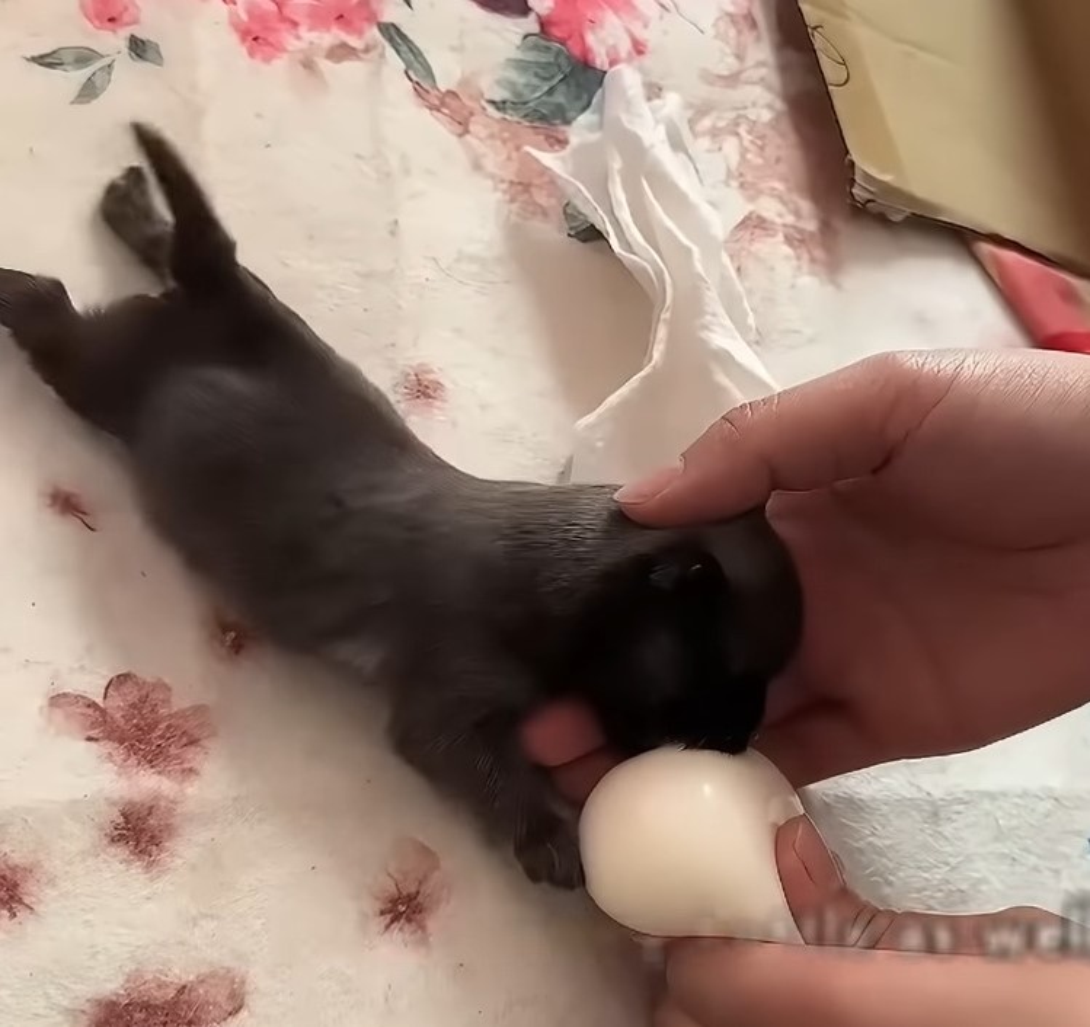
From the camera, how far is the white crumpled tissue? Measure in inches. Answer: 19 inches
